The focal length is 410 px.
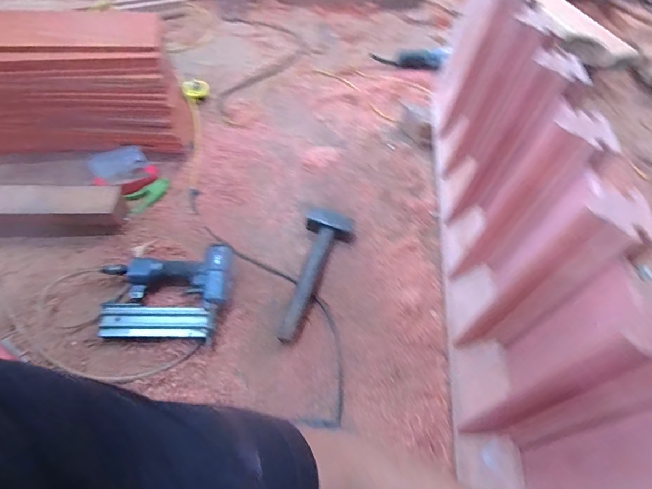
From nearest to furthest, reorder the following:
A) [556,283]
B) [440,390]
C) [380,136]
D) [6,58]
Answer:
[556,283]
[440,390]
[6,58]
[380,136]

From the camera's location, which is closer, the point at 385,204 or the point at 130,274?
the point at 130,274

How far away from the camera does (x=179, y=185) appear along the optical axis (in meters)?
1.037

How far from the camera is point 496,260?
2.243 ft

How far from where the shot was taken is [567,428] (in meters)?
0.449

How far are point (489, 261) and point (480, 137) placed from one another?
26.8 centimetres

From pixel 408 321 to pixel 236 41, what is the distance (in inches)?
45.61

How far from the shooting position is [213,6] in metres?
1.599

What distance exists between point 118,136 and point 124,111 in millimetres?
75

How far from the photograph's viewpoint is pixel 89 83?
0.924m

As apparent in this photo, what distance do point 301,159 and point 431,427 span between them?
0.741 m

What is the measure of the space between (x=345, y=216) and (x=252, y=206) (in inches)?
9.26

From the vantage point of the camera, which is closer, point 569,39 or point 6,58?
point 6,58

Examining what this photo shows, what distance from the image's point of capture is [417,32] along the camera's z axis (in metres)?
1.600

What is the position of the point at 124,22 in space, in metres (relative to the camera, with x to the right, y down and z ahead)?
(-0.477, -0.526, 0.959)

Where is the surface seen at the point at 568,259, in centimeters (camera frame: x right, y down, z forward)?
(27.6, 1.7, 46.3)

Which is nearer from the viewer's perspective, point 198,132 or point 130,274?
point 130,274

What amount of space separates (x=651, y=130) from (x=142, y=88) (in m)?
1.516

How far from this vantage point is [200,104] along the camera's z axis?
1227 mm

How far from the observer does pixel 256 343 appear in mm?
819

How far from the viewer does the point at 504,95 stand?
72.7 centimetres

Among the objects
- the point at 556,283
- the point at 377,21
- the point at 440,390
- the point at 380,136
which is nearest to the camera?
the point at 556,283

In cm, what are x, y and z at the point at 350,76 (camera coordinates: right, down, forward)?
(8.3, -57.5, 138.6)
